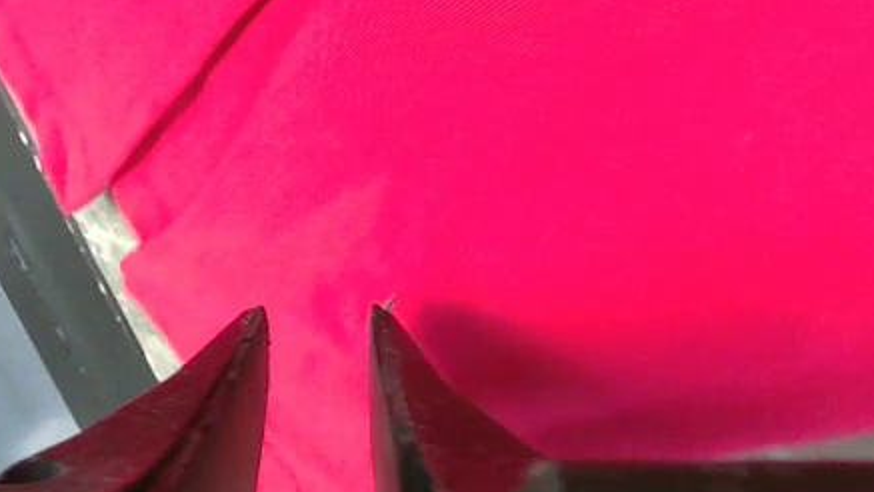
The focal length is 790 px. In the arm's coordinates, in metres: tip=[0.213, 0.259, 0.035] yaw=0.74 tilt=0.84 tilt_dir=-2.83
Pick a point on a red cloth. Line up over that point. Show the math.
Red cloth: pixel (565, 57)
Going straight down, the gripper lands at: (396, 281)
Offset right in the image ≈ 0.028 m
Offset up in the image ≈ 0.054 m
Image right, in the arm's axes = (cos(yaw), sin(yaw)) = (cos(0.74), sin(0.74)) = (0.738, 0.674)
Image up, in the arm's axes = (-sin(yaw), cos(yaw)) = (-0.674, 0.738)
Move = offset right × image right + offset up × image up = 0.028 × (0.738, 0.674) + 0.054 × (-0.674, 0.738) = (-0.016, 0.059) m
Target = tip + move = (0.213, 0.259) + (-0.016, 0.059) = (0.197, 0.318) m
Length of the move = √((-0.016)² + 0.059²) = 0.061 m
Already lined up (within 0.02 m)? 0.061 ≥ 0.02, so no
